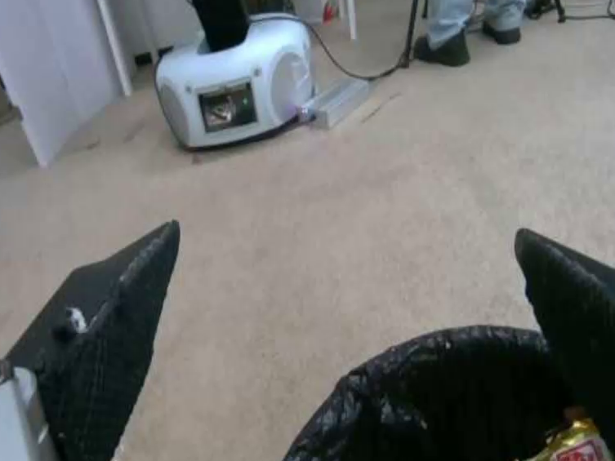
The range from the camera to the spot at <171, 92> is 1.211 meters.
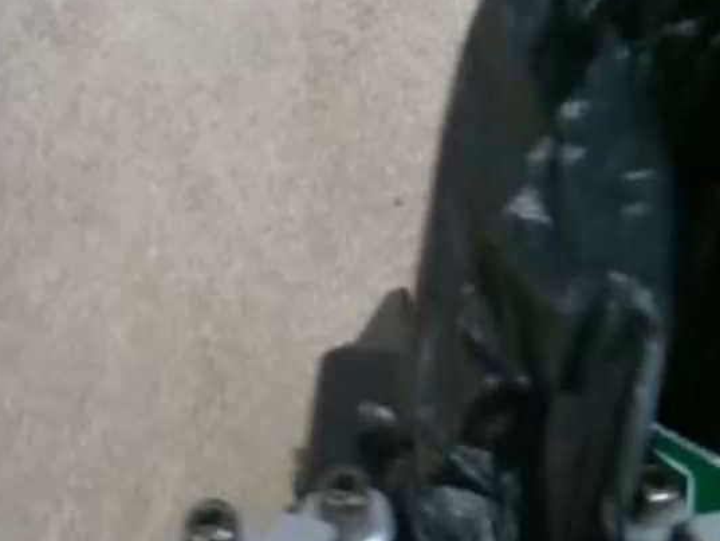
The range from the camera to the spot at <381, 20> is 0.505 meters.
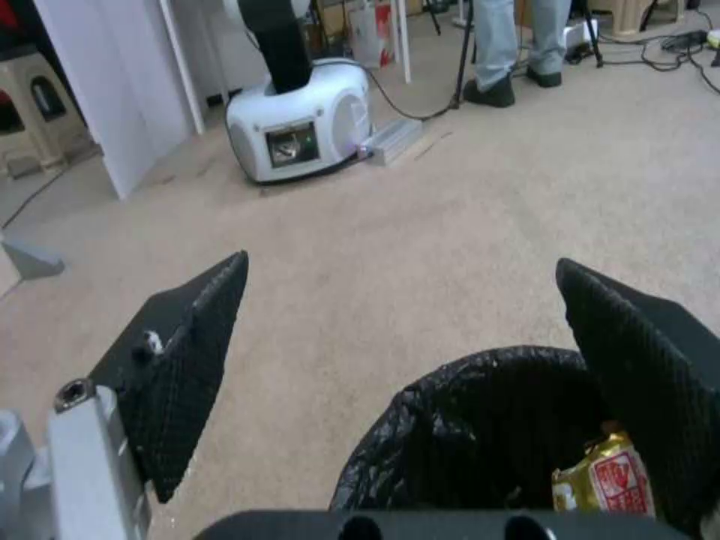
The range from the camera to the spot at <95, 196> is 1.599 meters.
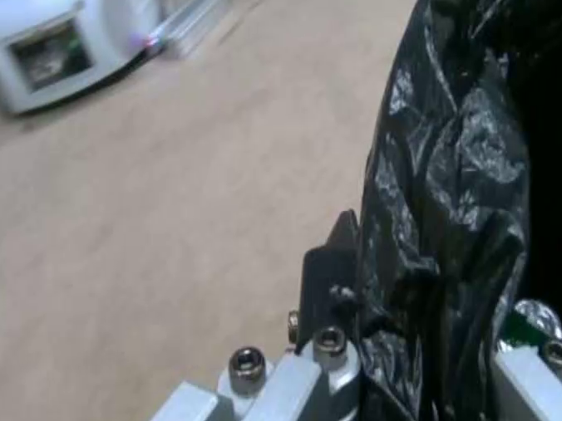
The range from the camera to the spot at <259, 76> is 0.971 meters.
